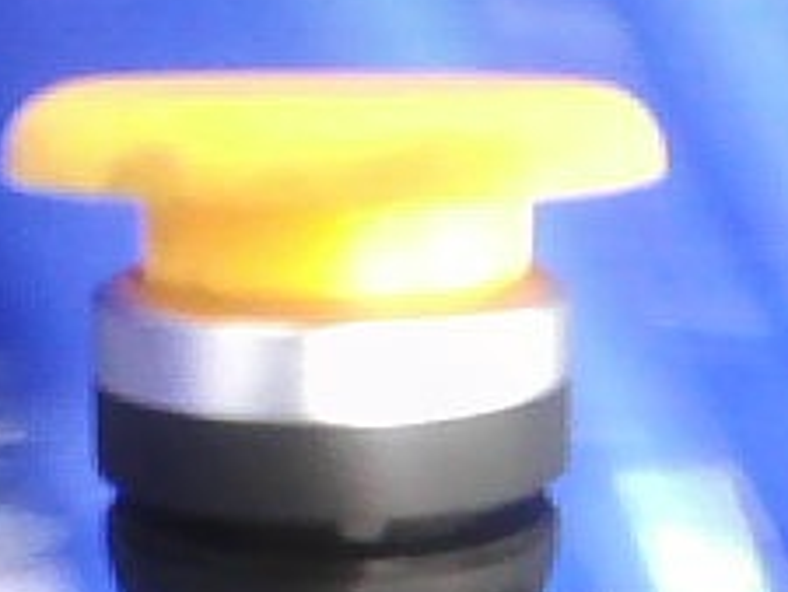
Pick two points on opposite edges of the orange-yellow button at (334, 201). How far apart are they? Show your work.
Actual size ≈ 1.4 cm
Opposite edges: (334, 75), (334, 317)
Apparent size = 317 − 75 = 242 px
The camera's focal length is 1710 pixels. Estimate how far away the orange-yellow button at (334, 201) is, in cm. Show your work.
Depth = focal length × actual size ÷ apparent size = 1710 × 1.4 ÷ 242 = 9.9 cm
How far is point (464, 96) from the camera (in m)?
0.10
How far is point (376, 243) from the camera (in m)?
0.10
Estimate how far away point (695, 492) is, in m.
0.22
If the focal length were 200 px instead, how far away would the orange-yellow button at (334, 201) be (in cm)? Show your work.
Depth = focal length × actual size ÷ apparent size = 200 × 1.4 ÷ 242 = 1.2 cm
